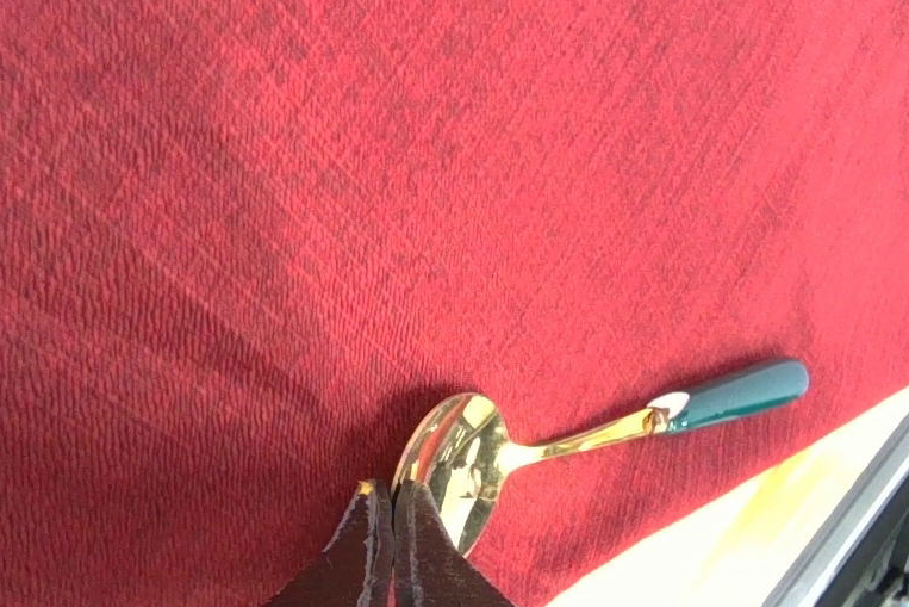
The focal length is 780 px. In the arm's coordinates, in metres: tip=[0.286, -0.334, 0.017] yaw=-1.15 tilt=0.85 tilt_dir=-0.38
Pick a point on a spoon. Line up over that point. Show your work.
Spoon: at (462, 456)
Going straight down, the gripper lands at: (371, 492)
Gap right in the picture ~ 0.020 m
Gap up in the picture ~ 0.004 m
Picture right, in the arm's axes = (cos(yaw), sin(yaw)) = (cos(-1.15), sin(-1.15)) = (0.408, -0.913)
Picture up, in the arm's axes = (-sin(yaw), cos(yaw)) = (0.913, 0.408)
Move = gap right * picture right + gap up * picture up = 0.020 * (0.408, -0.913) + 0.004 * (0.913, 0.408) = (0.012, -0.017) m
Goal = tip + move = (0.286, -0.334) + (0.012, -0.017) = (0.298, -0.351) m
Distance to move = sqrt(0.012**2 + (-0.017)**2) = 0.021 m
Lined up already (within 0.02 m)? 0.021 >= 0.02, so no
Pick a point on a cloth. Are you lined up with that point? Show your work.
Cloth: at (92, 235)
Going straight down, the gripper lands at: (371, 492)
Gap right in the picture ~ -0.051 m
Gap up in the picture ~ 0.053 m
Picture right, in the arm's axes = (cos(yaw), sin(yaw)) = (cos(-1.15), sin(-1.15)) = (0.408, -0.913)
Picture up, in the arm's axes = (-sin(yaw), cos(yaw)) = (0.913, 0.408)
Move = gap right * picture right + gap up * picture up = -0.051 * (0.408, -0.913) + 0.053 * (0.913, 0.408) = (0.028, 0.068) m
Goal = tip + move = (0.286, -0.334) + (0.028, 0.068) = (0.314, -0.266) m
Distance to move = sqrt(0.028**2 + 0.068**2) = 0.074 m
Lined up (within 0.02 m)? 0.074 >= 0.02, so no
